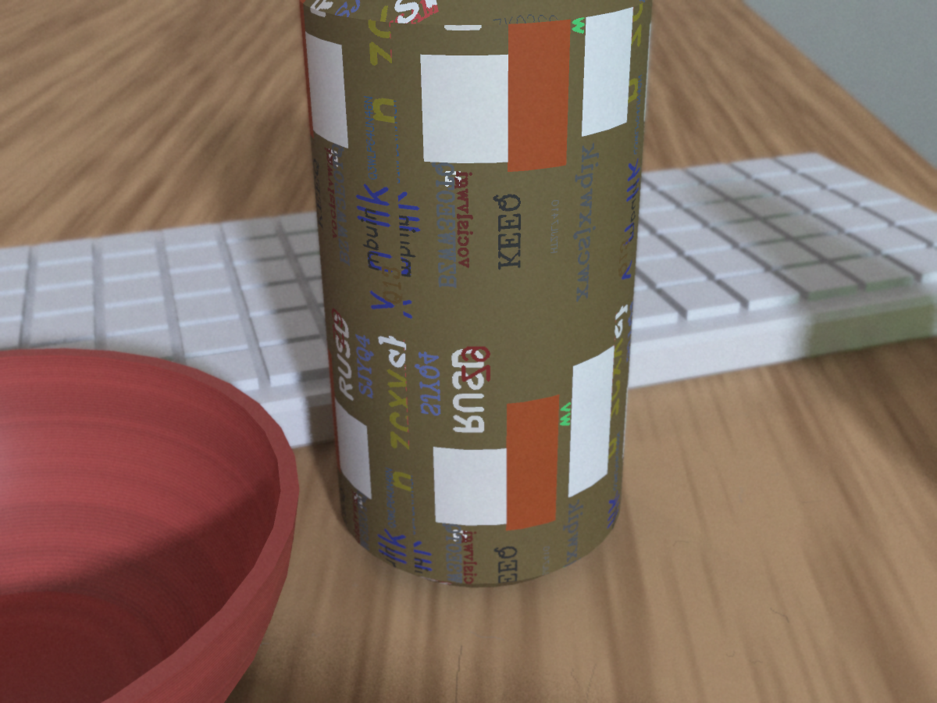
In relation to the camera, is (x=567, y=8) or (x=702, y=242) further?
(x=702, y=242)

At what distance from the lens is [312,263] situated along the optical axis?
0.329 meters

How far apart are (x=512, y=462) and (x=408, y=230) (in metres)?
0.049

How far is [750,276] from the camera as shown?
0.316m

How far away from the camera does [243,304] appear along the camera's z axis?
1.021 feet

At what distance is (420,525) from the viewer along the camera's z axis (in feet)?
0.689

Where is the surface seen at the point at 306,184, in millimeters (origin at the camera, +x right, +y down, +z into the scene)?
(-67, -68, 446)

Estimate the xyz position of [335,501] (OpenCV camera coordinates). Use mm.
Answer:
(-31, 34, 249)

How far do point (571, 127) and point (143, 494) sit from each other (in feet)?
0.368

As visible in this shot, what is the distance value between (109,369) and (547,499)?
0.297ft

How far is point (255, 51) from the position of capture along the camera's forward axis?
2.194 feet

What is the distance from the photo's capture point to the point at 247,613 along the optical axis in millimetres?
152

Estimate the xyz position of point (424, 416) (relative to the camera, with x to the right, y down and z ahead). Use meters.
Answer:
(-0.008, 0.012, 0.198)

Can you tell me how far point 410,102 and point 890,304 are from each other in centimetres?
18.9

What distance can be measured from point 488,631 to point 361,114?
0.331ft

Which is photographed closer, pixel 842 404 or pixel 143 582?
pixel 143 582

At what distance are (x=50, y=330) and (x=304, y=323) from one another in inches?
2.68

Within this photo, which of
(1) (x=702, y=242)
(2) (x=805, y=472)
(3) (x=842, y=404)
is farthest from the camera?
(1) (x=702, y=242)

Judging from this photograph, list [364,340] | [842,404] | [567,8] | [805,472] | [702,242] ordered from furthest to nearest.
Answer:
1. [702,242]
2. [842,404]
3. [805,472]
4. [364,340]
5. [567,8]

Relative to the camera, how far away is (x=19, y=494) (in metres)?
0.221

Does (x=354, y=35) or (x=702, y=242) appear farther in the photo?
(x=702, y=242)

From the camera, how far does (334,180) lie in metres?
0.188

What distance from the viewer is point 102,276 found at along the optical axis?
1.084 feet
